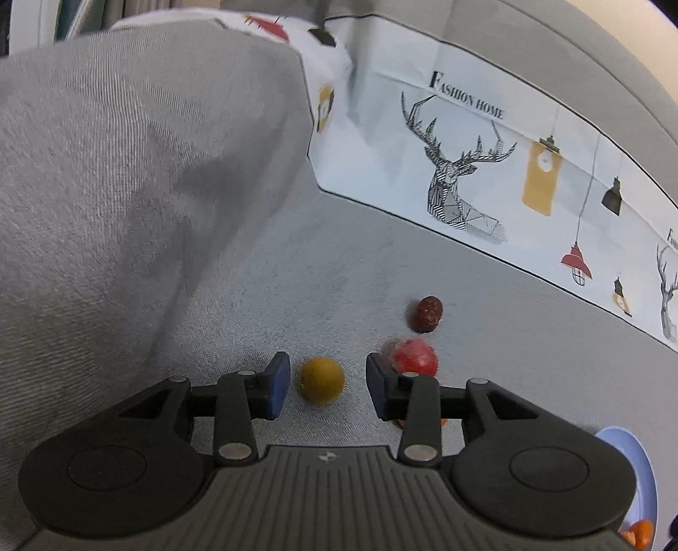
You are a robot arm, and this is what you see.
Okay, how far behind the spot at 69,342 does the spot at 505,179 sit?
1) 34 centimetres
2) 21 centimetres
1)

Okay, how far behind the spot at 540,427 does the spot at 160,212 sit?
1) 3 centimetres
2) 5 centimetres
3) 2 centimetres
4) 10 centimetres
2)

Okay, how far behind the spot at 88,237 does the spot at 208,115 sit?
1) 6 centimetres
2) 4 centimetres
1)

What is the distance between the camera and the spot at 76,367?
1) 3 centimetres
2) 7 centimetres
2)

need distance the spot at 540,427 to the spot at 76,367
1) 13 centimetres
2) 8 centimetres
1)

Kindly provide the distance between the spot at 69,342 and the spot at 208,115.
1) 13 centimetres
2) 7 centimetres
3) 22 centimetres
1)

